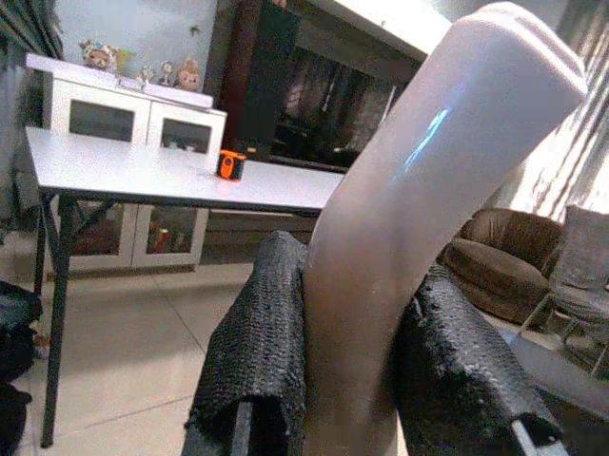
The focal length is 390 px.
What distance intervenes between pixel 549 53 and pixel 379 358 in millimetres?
58

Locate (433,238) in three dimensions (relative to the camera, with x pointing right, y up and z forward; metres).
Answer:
(0.022, -0.002, 0.065)

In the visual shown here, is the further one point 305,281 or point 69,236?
point 69,236

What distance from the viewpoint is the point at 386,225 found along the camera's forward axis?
6.4cm

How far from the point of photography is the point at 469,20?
64 mm

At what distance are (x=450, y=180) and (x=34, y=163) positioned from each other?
0.980 metres

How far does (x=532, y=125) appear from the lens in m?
0.063

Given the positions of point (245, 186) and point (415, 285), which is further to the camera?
point (245, 186)

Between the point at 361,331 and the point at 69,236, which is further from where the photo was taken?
the point at 69,236

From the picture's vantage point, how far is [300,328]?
0.211 feet

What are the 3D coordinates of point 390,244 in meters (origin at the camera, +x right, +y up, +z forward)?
(0.014, -0.003, 0.064)

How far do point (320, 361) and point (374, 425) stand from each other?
1.7 cm

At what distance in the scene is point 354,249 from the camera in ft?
0.214

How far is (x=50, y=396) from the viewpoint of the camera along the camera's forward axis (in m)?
0.869

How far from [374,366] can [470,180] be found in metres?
0.037

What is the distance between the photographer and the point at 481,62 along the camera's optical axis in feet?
0.197

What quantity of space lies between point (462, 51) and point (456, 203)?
0.025m

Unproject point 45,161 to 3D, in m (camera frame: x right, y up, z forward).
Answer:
(-0.572, 0.142, 0.850)

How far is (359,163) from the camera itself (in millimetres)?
70

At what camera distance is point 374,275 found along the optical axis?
6.5 centimetres
